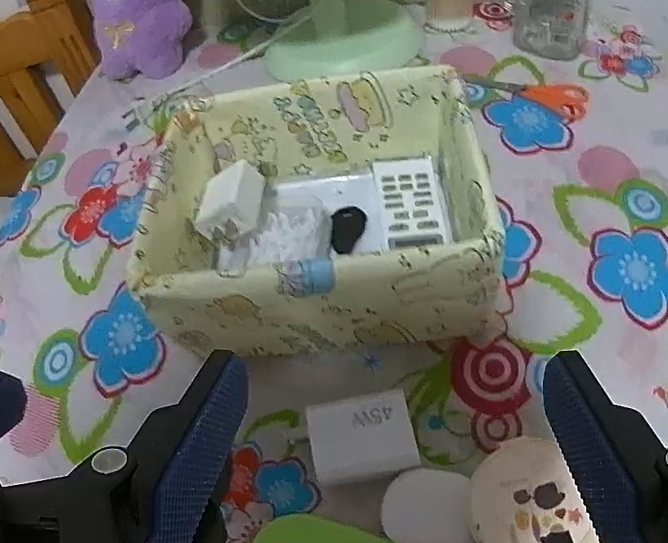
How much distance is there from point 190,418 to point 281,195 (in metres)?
0.30

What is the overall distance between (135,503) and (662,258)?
355mm

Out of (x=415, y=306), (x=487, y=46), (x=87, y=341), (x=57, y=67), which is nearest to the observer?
(x=415, y=306)

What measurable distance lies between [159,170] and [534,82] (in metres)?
0.35

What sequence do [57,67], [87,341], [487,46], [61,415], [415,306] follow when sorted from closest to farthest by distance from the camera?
[415,306]
[61,415]
[87,341]
[487,46]
[57,67]

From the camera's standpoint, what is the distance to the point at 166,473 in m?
0.08

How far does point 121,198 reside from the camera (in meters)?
0.44

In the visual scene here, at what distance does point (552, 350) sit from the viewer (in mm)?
287

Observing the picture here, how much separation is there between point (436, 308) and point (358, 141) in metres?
0.15

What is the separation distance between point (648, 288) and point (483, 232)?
15.5 cm

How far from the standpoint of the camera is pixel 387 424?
259mm

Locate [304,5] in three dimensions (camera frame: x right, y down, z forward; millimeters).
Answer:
(-44, -330, 567)

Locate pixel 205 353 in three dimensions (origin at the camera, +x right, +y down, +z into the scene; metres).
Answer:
(-0.083, 0.053, 0.315)

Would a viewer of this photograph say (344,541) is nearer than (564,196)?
Yes

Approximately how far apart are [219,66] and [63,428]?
0.41 metres

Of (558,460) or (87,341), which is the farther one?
(87,341)

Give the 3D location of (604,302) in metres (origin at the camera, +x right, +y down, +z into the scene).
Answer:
(0.176, 0.024, 0.296)

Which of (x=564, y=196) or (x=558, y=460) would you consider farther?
(x=564, y=196)

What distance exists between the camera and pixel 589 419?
0.277 ft

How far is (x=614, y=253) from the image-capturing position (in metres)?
0.32

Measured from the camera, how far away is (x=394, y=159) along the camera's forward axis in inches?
14.35

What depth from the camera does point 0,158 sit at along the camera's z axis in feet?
2.62

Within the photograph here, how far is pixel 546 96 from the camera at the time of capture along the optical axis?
414mm
